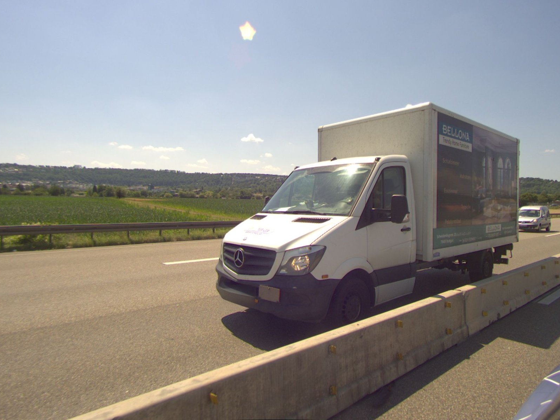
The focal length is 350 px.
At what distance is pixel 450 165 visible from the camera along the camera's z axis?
17.7ft

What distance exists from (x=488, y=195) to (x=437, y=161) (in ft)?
6.37

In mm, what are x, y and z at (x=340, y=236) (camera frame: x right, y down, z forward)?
(707, 291, 4044)

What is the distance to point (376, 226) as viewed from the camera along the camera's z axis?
4.41 metres

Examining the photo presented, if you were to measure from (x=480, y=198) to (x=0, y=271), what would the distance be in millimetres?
10024

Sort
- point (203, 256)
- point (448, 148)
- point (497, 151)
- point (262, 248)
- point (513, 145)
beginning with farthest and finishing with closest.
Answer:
point (203, 256), point (513, 145), point (497, 151), point (448, 148), point (262, 248)

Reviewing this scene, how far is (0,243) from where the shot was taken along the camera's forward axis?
11.0m

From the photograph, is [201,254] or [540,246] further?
[540,246]

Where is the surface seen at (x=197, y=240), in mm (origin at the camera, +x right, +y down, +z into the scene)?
(-3437, 1244, 14495)

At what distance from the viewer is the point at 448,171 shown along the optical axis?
5336 millimetres

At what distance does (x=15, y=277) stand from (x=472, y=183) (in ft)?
29.5

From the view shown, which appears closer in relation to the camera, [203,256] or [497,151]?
[497,151]

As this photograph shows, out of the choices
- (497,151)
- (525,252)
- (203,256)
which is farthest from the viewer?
(525,252)

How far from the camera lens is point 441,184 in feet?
17.0

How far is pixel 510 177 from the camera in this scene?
724 centimetres

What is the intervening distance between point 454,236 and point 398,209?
1662 millimetres

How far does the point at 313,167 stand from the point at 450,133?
7.13 feet

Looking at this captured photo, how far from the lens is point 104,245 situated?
40.8ft

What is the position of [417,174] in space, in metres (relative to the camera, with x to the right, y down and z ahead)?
(2.04, -0.51, 5.15)

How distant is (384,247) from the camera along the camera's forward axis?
4.46 m

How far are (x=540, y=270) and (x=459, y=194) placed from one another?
2231 mm

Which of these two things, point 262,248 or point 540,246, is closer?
point 262,248

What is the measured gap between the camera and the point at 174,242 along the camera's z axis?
1383 cm
